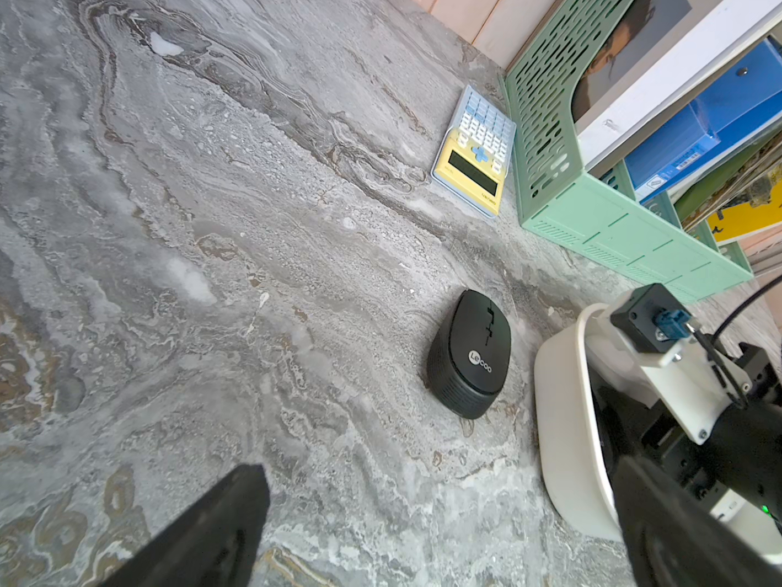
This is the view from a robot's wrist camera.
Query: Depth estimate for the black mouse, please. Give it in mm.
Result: 257
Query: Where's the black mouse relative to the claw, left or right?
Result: right
